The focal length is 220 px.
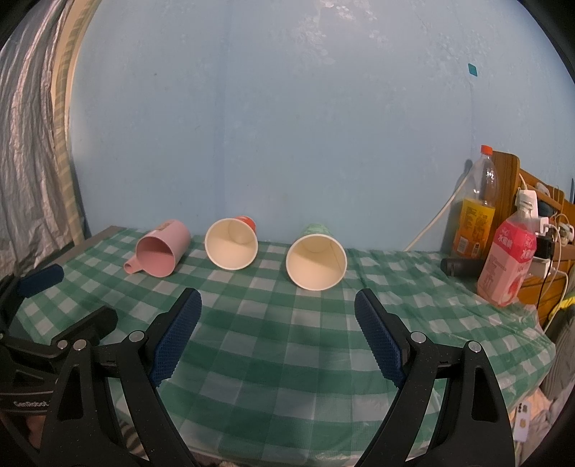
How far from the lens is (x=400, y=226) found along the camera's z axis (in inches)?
16.87

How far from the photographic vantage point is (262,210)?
1.480 feet

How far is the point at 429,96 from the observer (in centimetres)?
31.5

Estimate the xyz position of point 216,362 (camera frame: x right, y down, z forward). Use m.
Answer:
(-0.064, 0.132, 0.192)

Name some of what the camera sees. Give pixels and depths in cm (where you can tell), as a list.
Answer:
- dark cylinder [462, 267]: 32.4 cm
- pink drink bottle [509, 262]
- orange drink bottle [476, 216]
- pink handled mug [162, 250]: 37.7 cm
- green paper cup [316, 260]: 36.6 cm
- curtain [32, 162]

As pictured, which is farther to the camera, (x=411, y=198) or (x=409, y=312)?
(x=411, y=198)

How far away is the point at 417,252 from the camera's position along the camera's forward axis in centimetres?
43.2

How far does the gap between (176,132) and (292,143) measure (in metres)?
0.25

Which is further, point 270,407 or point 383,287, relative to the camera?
point 383,287

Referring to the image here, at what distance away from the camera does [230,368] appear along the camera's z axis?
0.614 ft

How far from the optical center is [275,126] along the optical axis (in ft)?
1.27

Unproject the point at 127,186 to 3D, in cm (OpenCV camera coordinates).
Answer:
(-39.0, -11.9, 46.3)

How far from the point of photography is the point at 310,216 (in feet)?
1.46

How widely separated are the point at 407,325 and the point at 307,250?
19.6cm

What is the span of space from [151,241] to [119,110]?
0.38 metres

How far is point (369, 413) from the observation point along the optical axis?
13.6 centimetres

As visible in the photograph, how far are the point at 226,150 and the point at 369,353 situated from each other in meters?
0.42

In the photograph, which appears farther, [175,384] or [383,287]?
[383,287]
